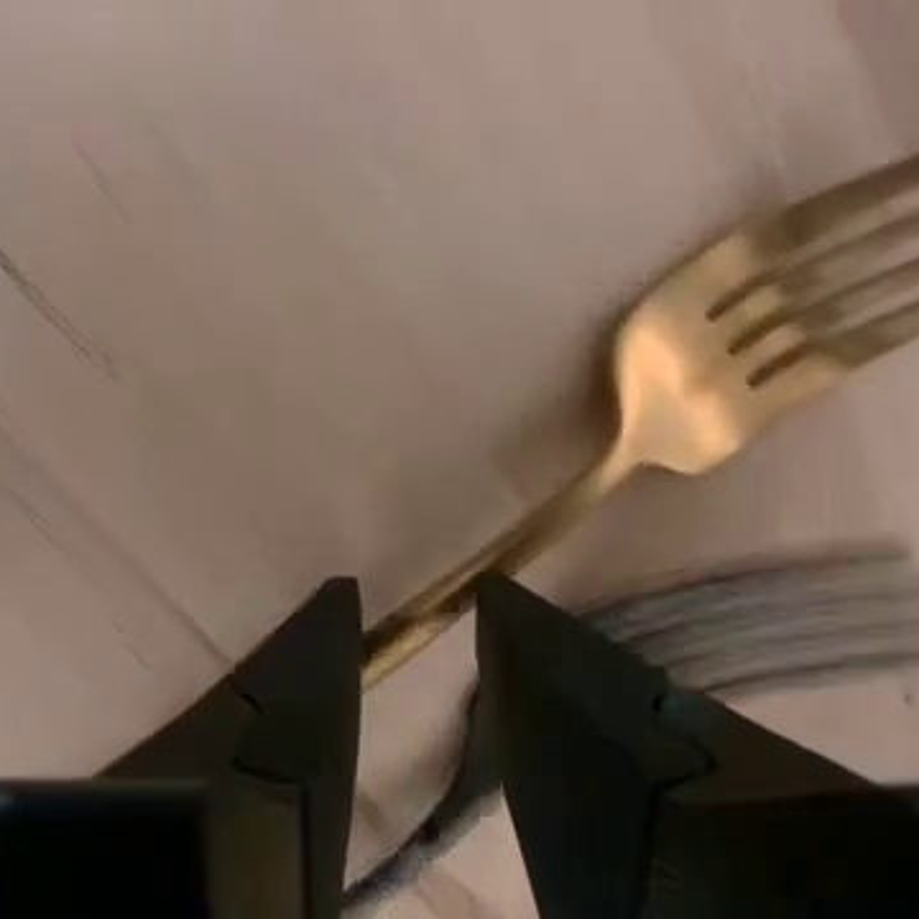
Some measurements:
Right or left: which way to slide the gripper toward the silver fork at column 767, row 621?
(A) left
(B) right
B
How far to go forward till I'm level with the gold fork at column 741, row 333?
1.3 centimetres
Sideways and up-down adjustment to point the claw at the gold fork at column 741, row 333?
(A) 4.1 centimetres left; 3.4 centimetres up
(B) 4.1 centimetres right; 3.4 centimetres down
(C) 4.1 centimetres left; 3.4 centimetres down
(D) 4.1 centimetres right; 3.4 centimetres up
D
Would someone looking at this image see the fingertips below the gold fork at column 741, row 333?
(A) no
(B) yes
B
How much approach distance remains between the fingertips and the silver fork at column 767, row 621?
1.3 centimetres
